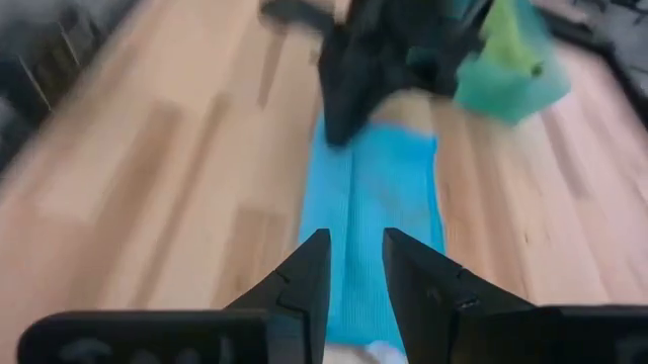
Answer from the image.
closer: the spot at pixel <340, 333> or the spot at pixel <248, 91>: The spot at pixel <340, 333>.
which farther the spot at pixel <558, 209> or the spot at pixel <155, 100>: The spot at pixel <558, 209>.
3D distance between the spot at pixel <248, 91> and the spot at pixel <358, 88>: 109 mm.
